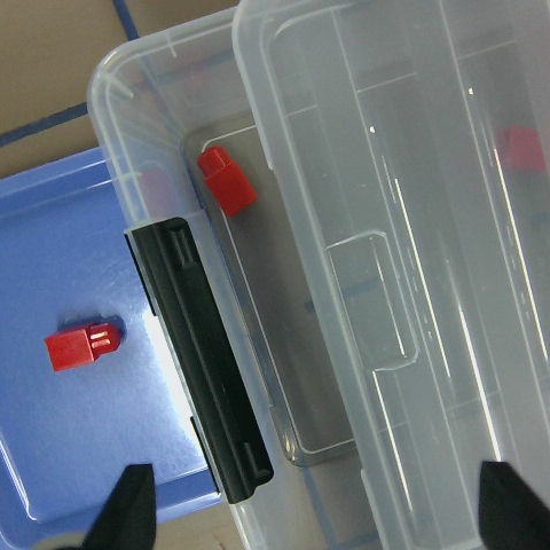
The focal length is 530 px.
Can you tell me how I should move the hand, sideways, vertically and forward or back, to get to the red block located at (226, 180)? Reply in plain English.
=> In gripper coordinates, the offset from the fingertips to the red block located at (226, 180) is 5.7 centimeters to the left, 10.8 centimeters up and 29.4 centimeters forward.
